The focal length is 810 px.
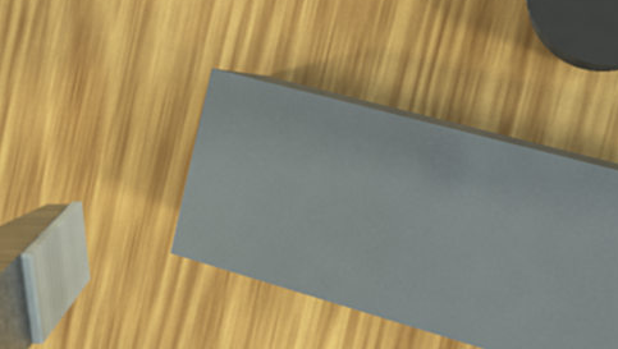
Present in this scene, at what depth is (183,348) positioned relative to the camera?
24.7cm

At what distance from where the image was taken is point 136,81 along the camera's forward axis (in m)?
0.24

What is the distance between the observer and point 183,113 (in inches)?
9.49

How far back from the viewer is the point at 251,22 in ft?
0.77

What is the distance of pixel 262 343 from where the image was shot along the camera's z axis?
23.9 centimetres

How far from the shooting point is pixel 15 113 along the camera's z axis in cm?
25.7

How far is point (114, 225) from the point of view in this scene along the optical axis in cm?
25.0
